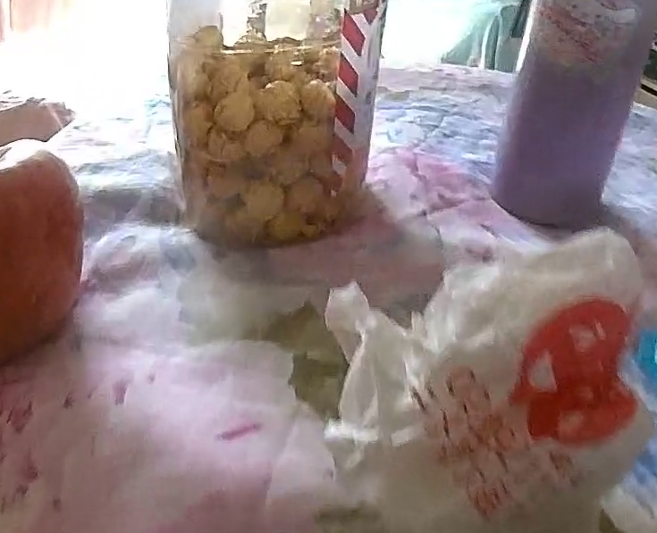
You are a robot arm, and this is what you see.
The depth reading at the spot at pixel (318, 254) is 23.1cm.
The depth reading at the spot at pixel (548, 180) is 24.8cm.
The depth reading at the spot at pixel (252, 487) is 14.1cm.
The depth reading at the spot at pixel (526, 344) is 10.2cm.
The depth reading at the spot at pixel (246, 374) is 17.7cm.
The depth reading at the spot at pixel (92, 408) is 16.6cm.
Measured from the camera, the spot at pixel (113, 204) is 27.5cm away.
